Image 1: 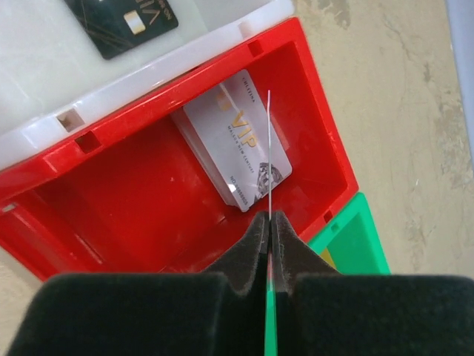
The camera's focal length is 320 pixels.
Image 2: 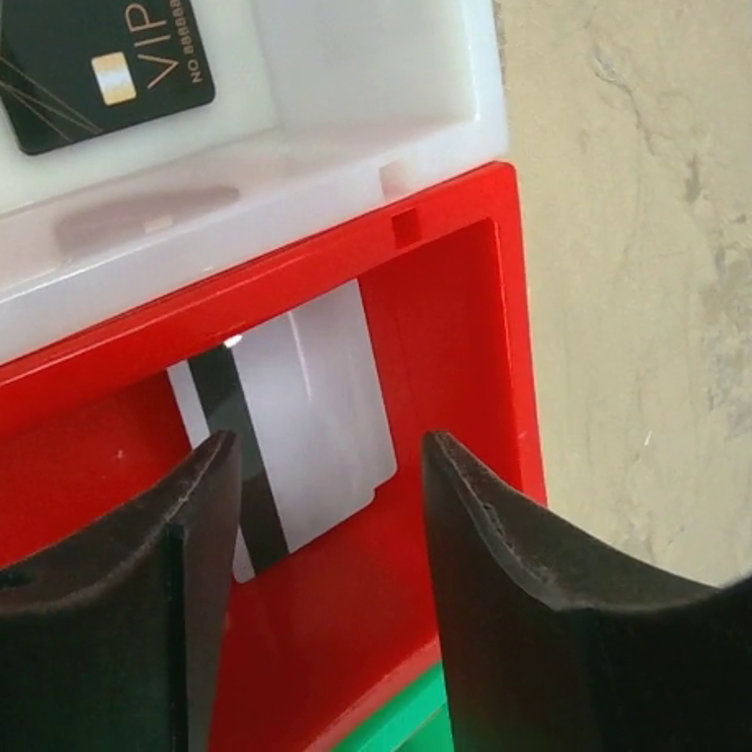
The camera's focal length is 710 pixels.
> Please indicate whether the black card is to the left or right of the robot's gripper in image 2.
left
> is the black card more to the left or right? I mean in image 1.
left
